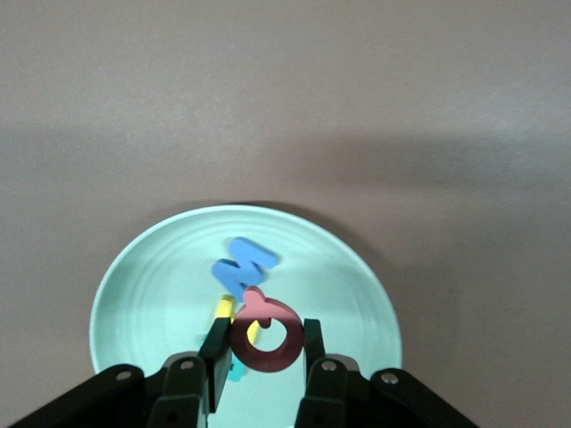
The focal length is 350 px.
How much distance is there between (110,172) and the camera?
0.226 metres

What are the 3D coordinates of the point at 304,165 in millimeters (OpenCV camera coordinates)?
(10, -33, 217)

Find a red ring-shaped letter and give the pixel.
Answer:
(268, 339)

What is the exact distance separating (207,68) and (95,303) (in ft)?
0.533

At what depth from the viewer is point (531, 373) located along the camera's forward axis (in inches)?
9.36

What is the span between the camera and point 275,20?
0.657ft

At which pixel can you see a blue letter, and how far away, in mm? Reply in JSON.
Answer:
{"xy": [243, 261], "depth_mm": 221}

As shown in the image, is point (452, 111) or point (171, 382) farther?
point (452, 111)

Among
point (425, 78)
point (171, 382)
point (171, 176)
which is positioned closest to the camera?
point (171, 382)

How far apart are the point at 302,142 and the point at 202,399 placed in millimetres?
156

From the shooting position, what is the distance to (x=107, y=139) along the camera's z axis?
0.221 m

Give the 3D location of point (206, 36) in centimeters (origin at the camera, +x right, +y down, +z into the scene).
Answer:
(-4.9, -10.8, 20.4)

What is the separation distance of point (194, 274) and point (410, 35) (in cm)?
19.7

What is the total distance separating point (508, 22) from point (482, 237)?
12.5 cm

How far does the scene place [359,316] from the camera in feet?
0.729

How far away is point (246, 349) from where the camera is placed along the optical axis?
0.150 m

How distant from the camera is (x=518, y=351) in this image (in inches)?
9.24

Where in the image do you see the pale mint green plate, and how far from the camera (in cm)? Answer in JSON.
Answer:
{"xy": [153, 285], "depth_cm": 23.0}

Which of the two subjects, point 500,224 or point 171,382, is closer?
point 171,382

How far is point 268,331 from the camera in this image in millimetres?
237
